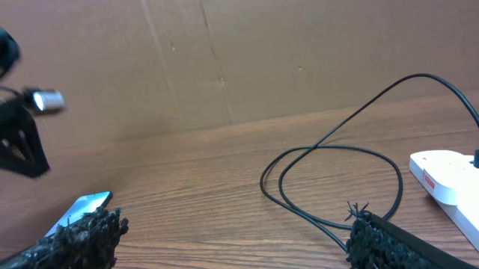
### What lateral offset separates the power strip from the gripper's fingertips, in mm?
right: 230 mm

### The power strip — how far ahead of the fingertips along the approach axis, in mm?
roughly 158 mm

